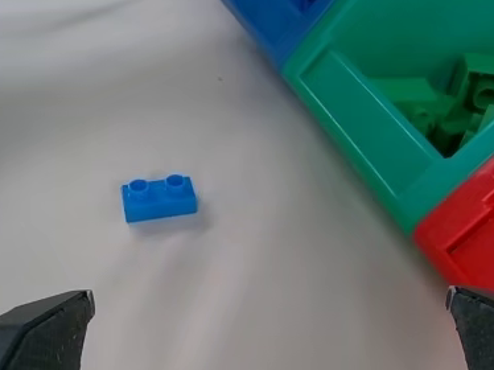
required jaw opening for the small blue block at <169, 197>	1.6 cm
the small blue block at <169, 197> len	3.2 cm
